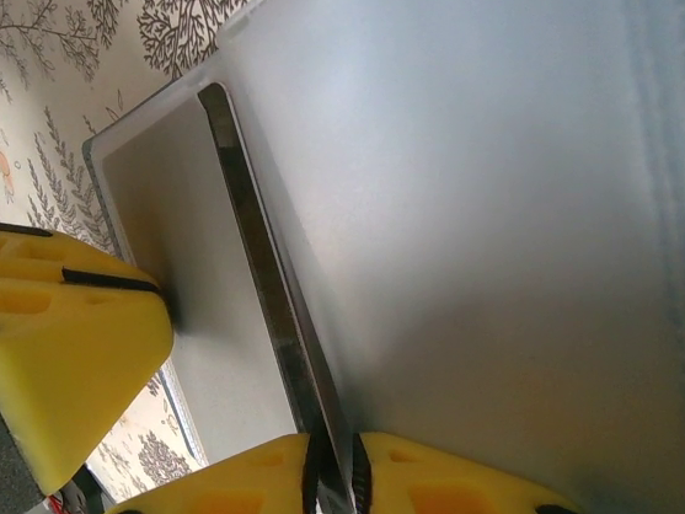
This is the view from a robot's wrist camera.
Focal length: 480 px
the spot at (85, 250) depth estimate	0.117 meters
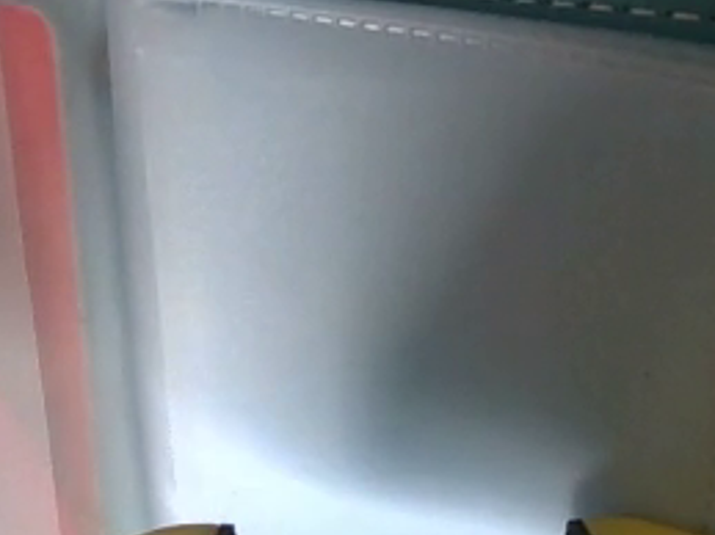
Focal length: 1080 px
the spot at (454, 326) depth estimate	0.093 meters
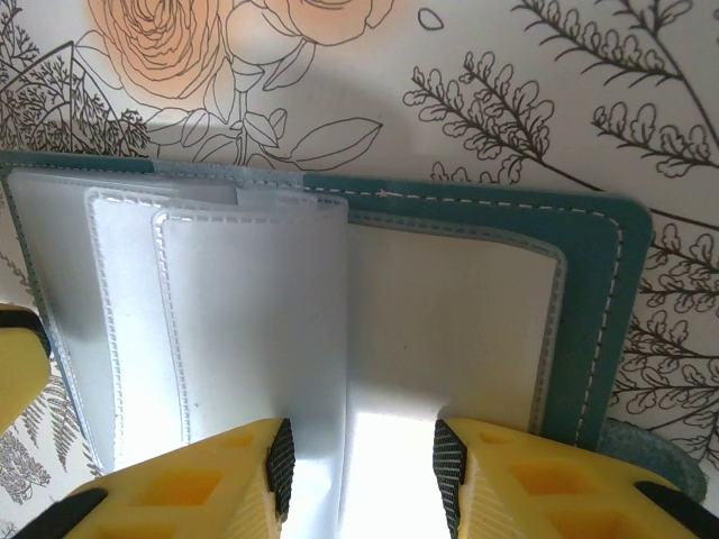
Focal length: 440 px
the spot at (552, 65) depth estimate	0.065 meters
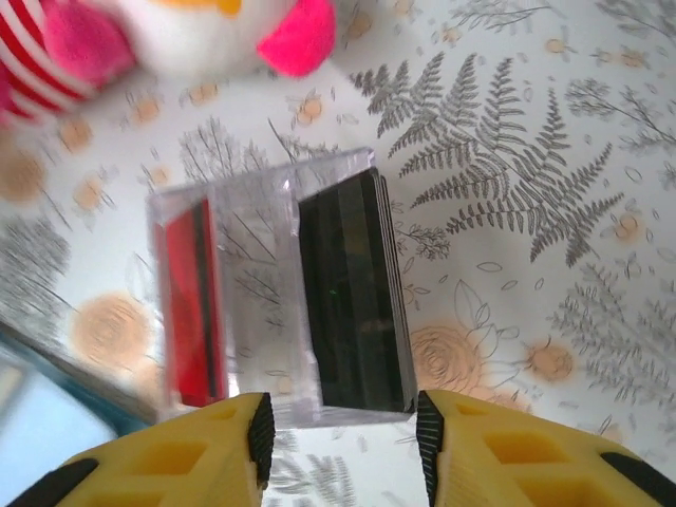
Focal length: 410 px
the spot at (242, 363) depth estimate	0.212 meters
